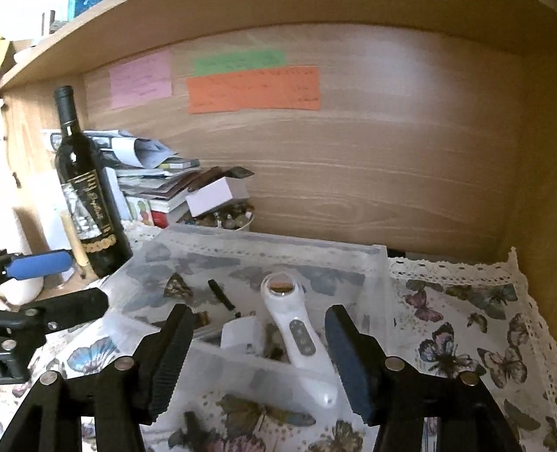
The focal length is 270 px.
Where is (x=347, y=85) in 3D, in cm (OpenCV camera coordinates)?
(9.5, -18.9, 32.4)

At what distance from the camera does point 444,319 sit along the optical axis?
0.839ft

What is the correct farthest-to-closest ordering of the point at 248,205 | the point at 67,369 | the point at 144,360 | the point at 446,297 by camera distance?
1. the point at 248,205
2. the point at 446,297
3. the point at 67,369
4. the point at 144,360

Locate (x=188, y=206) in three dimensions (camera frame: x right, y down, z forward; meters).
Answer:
(-0.130, -0.030, 0.382)

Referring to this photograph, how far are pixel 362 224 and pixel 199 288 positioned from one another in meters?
0.257

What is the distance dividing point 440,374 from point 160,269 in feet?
1.182

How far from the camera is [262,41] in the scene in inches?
12.53

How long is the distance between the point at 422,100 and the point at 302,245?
26.4 centimetres

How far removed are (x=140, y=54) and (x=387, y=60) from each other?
1.280 feet

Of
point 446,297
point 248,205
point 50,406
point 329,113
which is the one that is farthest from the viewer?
point 248,205

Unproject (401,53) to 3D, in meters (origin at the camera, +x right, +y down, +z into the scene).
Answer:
(0.166, -0.230, 0.281)

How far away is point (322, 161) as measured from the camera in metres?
0.384

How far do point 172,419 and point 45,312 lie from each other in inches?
5.61

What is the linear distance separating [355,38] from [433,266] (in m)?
0.323

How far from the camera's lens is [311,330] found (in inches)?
9.23

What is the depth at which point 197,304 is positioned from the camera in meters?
0.293

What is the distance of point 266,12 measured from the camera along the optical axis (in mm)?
241

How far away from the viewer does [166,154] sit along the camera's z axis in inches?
16.20

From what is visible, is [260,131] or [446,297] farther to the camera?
[260,131]

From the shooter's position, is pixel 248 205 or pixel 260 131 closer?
pixel 260 131

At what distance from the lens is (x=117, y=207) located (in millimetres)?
351

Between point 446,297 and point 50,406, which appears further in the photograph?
point 446,297

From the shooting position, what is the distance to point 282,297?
0.835ft
